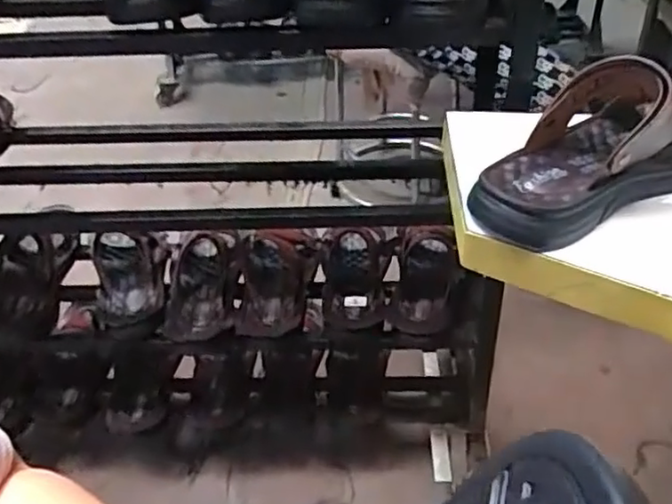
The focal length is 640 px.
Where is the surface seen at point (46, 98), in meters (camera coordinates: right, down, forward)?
(-0.919, -0.491, 2.118)

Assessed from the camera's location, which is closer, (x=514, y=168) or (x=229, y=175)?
(x=514, y=168)

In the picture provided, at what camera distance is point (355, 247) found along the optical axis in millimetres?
1049

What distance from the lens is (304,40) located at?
0.629m

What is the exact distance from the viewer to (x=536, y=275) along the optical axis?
18.61 inches

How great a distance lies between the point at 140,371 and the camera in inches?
45.69

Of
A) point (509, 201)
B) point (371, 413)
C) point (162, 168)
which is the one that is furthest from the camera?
point (371, 413)

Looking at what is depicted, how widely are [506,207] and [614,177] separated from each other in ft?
0.322

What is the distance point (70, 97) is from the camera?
212.5cm

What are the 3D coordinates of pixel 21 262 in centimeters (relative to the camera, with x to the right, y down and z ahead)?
(-49.1, 1.7, 105.0)

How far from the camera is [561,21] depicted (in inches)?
87.41

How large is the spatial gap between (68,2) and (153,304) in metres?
0.429

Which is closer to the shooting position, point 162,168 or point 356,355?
point 162,168

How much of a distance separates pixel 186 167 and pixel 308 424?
19.99 inches

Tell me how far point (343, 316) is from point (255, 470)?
1.313ft

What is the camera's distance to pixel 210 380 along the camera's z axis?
1.160m

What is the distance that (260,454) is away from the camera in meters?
1.149

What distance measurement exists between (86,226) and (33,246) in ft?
1.024

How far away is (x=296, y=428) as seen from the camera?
1127 mm

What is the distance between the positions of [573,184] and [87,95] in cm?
195.9

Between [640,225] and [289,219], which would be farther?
[289,219]

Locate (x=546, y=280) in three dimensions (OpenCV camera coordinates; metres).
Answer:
(0.157, 0.021, 0.471)

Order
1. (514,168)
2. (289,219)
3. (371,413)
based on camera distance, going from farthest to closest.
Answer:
(371,413) → (289,219) → (514,168)
